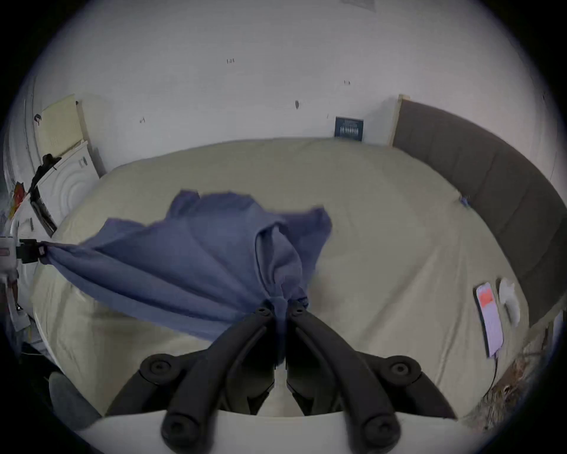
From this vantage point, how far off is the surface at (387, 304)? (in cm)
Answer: Roughly 19.5 cm from the viewpoint.
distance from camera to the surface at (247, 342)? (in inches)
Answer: 2.5 in, roughly.
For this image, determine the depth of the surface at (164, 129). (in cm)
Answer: It's roughly 74.2 cm from the lens.
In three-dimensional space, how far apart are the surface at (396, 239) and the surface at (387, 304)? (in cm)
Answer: ~13.5 cm
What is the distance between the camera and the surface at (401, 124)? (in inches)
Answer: Somewhere near 25.7 in.
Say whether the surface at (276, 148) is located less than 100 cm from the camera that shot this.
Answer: yep
